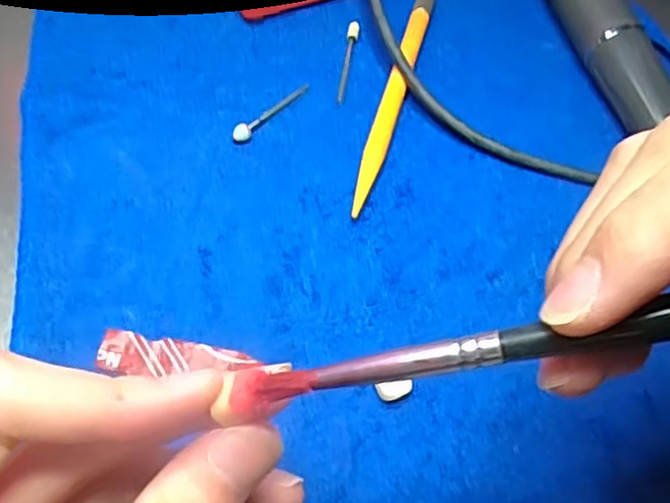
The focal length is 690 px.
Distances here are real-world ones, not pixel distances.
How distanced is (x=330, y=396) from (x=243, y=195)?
0.277ft

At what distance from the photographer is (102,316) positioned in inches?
9.31

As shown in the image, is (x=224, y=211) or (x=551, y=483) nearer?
(x=551, y=483)

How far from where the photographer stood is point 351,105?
11.33 inches

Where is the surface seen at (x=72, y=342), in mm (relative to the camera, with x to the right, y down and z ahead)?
(-87, 30, 231)

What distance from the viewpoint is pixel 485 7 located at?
32.5cm

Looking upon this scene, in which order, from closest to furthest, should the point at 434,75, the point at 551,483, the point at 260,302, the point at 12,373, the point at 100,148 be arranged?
the point at 12,373 < the point at 551,483 < the point at 260,302 < the point at 100,148 < the point at 434,75

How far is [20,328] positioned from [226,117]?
11.3 cm

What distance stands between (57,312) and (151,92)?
0.103 meters

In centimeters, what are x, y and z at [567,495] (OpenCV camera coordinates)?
(7.3, 7.7, 21.8)

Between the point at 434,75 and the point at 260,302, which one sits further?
the point at 434,75

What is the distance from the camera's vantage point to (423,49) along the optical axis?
30.6cm

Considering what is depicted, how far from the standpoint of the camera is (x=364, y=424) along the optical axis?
0.223 m

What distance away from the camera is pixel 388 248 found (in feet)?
0.838

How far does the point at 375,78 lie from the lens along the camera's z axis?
0.295 metres

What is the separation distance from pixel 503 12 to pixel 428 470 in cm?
21.6

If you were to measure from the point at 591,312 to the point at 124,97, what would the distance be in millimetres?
227

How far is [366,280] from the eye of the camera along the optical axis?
0.249 m

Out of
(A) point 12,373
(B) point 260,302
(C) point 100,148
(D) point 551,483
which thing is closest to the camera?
(A) point 12,373

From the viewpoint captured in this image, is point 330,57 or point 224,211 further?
point 330,57

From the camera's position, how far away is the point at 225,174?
0.876 ft

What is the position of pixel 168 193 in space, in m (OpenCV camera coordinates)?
(-0.063, -0.022, 0.262)

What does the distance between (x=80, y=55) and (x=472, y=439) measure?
8.63 inches
